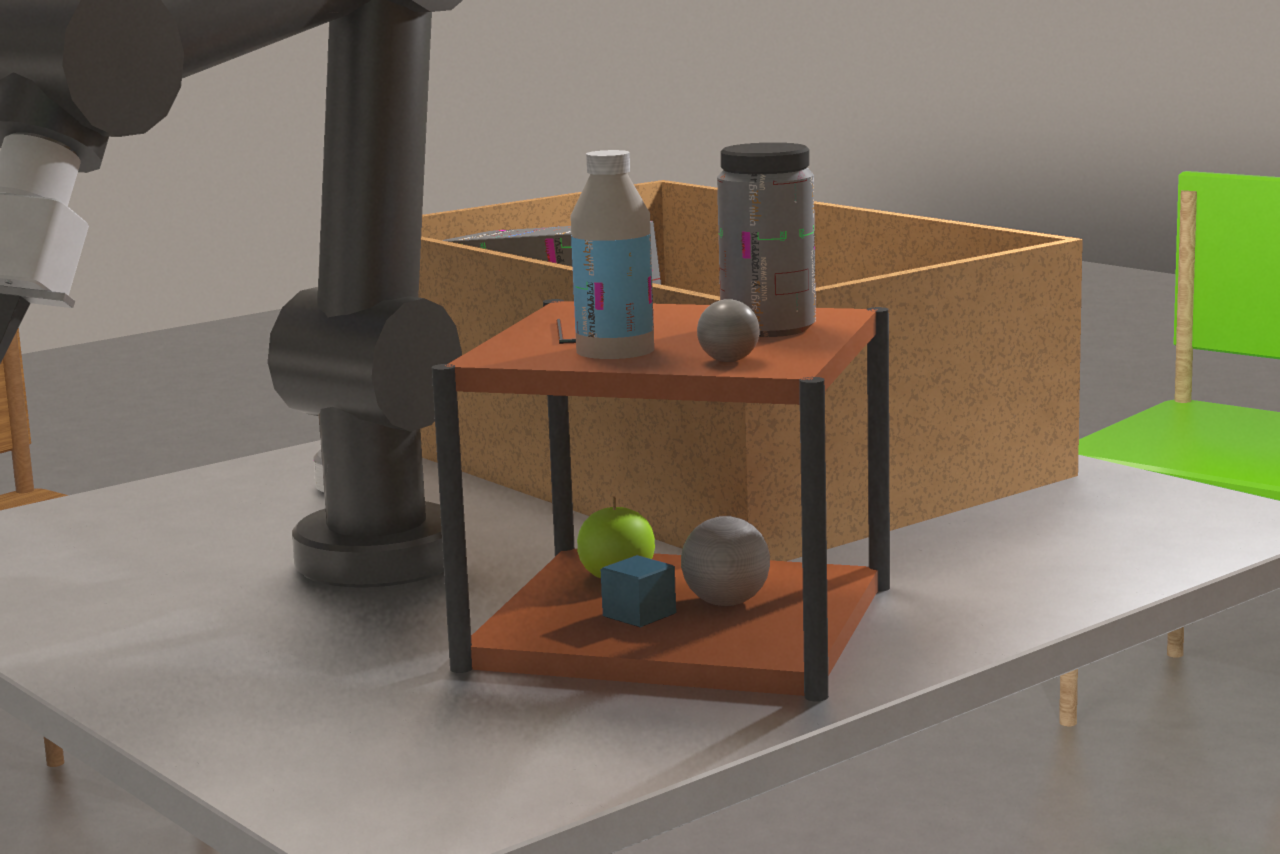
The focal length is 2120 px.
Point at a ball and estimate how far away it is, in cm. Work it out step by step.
Location: (728, 330)
Edge pixels: (728, 299), (728, 361)
Span in the image = 361 - 299 = 62 px
Physical span ≈ 4.2 cm
Distance = focal length · physical span / span in the image = 2120 · 4.2 / 62 = 143.6 cm
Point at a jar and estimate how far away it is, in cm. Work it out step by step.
Location: (768, 234)
Edge pixels: (764, 143), (768, 336)
Span in the image = √((768 - 764)² + (336 - 143)²) = 193 px
Physical span ≈ 13.7 cm
Distance = focal length · physical span / span in the image = 2120 · 13.7 / 193 = 150.5 cm
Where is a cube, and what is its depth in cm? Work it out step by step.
Location: (638, 591)
Edge pixels: (602, 591), (675, 591)
Span in the image = 675 - 602 = 73 px
Physical span ≈ 5.4 cm
Distance = focal length · physical span / span in the image = 2120 · 5.4 / 73 = 156.8 cm
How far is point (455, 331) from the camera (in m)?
1.73
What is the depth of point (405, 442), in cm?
172.3
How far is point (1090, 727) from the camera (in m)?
3.43
